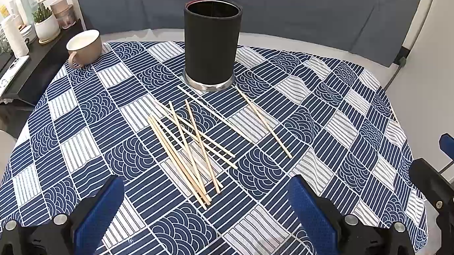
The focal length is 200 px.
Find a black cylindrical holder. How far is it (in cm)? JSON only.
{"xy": [211, 20], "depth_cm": 30.5}
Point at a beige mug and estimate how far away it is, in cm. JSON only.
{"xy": [83, 47], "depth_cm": 42.0}
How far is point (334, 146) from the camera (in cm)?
34.7
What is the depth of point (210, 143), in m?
0.347
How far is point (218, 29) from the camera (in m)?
0.317
